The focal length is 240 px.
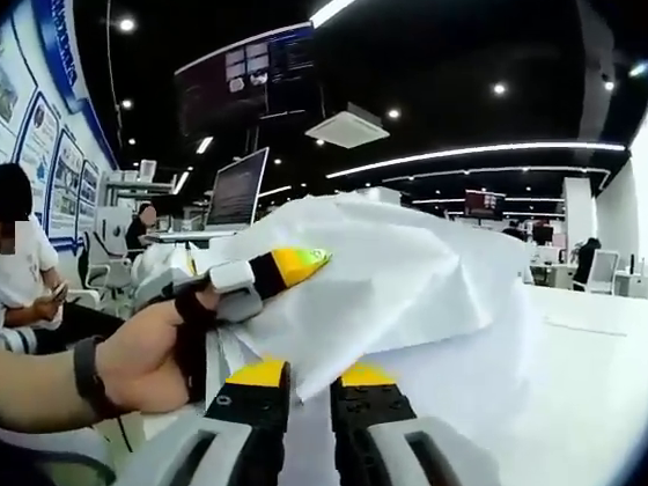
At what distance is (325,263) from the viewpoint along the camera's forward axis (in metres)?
0.21

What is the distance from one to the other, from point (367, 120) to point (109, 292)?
12.292ft

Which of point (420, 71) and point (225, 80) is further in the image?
point (420, 71)

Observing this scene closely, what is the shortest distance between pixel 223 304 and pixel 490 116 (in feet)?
13.25

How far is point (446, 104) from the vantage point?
2698 mm

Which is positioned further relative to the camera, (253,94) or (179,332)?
(253,94)

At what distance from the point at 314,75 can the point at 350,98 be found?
2.79 metres

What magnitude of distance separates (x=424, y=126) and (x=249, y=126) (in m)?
3.57

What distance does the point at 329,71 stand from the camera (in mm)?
2386

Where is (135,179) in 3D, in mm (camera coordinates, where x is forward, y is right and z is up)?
(3469, -3500, 1239)

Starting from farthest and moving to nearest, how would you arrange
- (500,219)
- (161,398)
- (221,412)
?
(500,219) > (161,398) > (221,412)

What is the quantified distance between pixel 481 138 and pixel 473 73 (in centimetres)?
169.8

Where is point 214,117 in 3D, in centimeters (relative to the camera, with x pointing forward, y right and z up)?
(72.8, -38.4, 45.7)

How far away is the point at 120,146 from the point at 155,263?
5554 mm

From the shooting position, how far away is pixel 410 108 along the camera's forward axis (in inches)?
117.16

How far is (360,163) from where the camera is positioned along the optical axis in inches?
193.64

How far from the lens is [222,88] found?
2.230ft

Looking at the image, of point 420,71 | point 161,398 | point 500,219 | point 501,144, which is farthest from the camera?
point 501,144

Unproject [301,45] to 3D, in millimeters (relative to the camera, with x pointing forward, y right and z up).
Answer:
(576, -58, 621)

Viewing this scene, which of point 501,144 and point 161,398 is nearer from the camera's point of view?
point 161,398

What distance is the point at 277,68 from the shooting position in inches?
24.45

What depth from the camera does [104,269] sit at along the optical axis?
1637 mm

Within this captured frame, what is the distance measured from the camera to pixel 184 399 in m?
0.14
